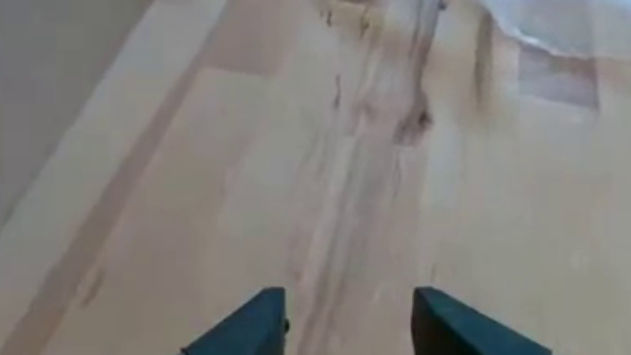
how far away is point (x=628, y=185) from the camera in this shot approx. 26.7 cm
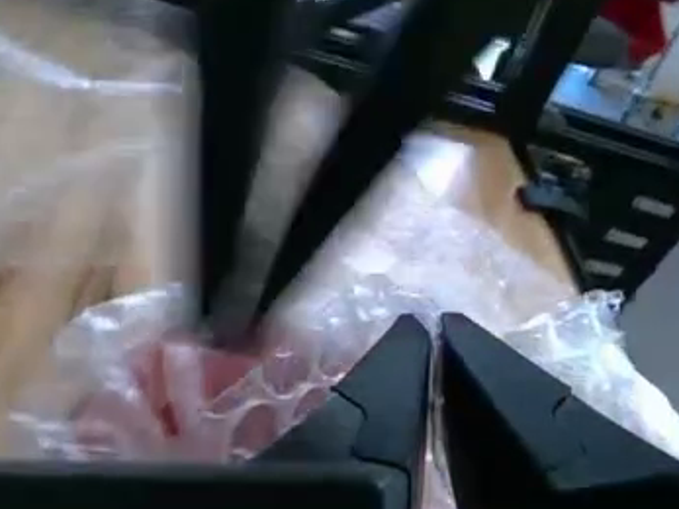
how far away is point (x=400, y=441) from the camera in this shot approx. 6.3 cm
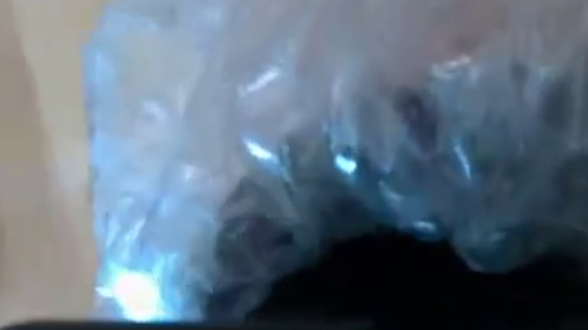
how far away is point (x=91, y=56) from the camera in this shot approx. 19.8 cm
